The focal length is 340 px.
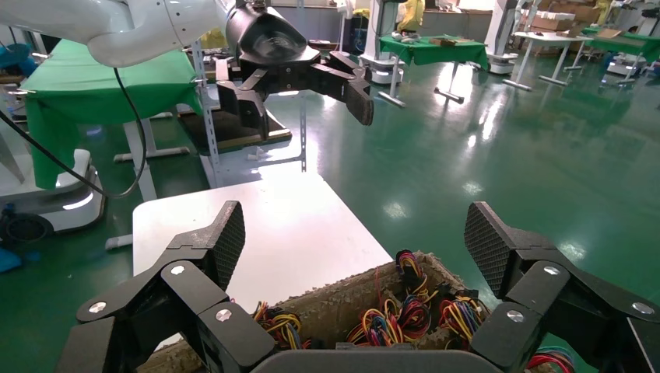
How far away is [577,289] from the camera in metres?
0.09

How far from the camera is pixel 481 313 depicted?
38.6 cm

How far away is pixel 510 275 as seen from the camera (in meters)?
0.11

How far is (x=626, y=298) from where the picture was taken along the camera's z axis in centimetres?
8.7
